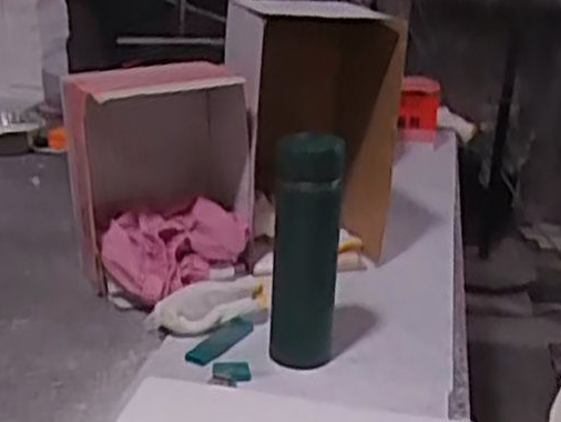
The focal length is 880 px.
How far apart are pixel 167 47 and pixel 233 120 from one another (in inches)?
25.11

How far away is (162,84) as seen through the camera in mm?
956

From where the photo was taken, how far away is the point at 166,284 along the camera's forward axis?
0.976 m

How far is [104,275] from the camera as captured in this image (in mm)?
1009

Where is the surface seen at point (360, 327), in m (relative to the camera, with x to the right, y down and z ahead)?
(0.087, 0.126, 0.947)

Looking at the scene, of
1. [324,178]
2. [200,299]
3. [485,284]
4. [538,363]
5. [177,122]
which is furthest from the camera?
[485,284]

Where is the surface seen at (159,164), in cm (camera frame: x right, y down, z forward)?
(-15.8, -6.0, 115.7)

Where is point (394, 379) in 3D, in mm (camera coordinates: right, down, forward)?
(111, 164, 849)

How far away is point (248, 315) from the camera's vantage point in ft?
3.098

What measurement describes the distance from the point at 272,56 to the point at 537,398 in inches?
55.11

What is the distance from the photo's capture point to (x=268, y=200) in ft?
3.617

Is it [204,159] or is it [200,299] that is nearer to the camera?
[200,299]

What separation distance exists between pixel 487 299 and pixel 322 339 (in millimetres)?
1958

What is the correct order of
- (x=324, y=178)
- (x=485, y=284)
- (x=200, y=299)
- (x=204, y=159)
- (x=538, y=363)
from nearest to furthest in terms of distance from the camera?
(x=324, y=178)
(x=200, y=299)
(x=204, y=159)
(x=538, y=363)
(x=485, y=284)

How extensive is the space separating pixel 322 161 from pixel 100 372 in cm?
30.0

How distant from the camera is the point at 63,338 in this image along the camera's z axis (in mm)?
934

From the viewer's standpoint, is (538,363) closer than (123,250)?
No

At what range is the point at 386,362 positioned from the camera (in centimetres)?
88.8

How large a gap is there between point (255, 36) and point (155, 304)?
325mm

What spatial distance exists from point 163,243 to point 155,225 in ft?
0.116

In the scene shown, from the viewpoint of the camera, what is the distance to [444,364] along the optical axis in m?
0.902

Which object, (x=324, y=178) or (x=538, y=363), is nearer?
(x=324, y=178)

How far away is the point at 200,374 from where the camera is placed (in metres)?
0.831
